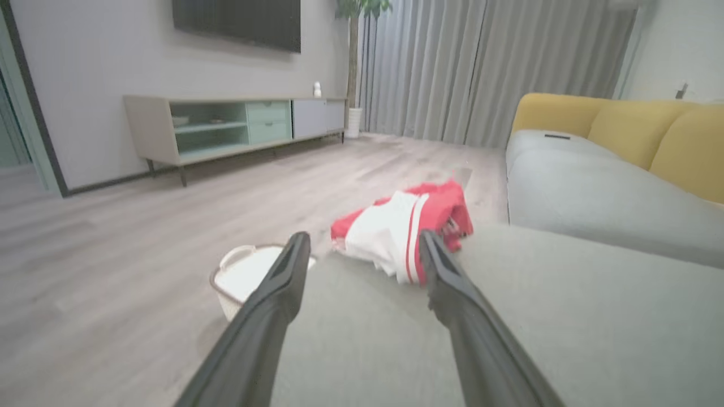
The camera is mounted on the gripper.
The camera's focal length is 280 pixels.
* **the point at (336,108) observed depth:** 292 centimetres.
* **the point at (420,222) observed depth:** 32 centimetres.
* **measured depth of the point at (123,86):** 153 centimetres.
* **measured depth of the point at (391,301):** 32 centimetres.
* **lens-to-point at (259,147) distance:** 209 centimetres.
* **estimated depth of the point at (305,174):** 201 centimetres.
